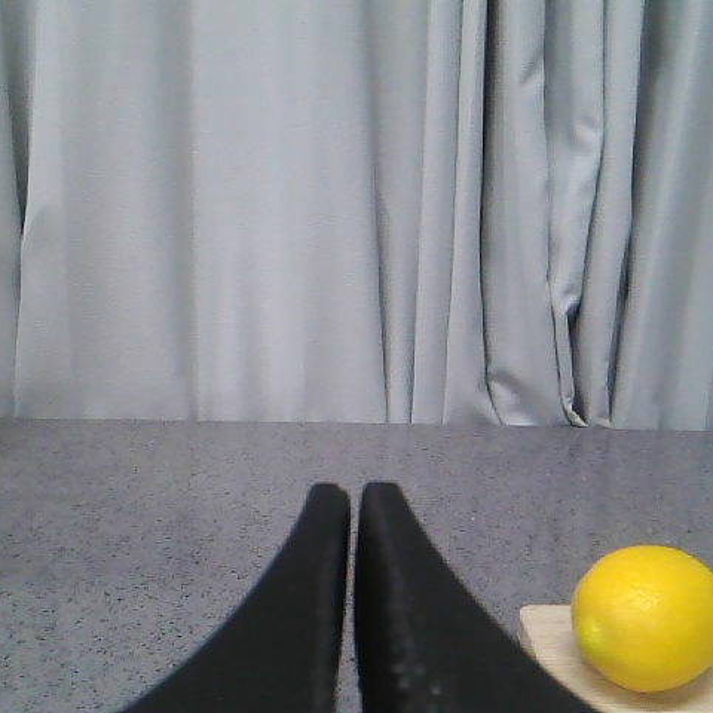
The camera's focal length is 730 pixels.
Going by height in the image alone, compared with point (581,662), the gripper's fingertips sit higher.
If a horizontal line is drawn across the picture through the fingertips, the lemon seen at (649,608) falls below it.
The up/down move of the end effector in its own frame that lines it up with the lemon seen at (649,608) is 17.1 centimetres down.
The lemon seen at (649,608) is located 28.3 centimetres from the end effector's fingertips.
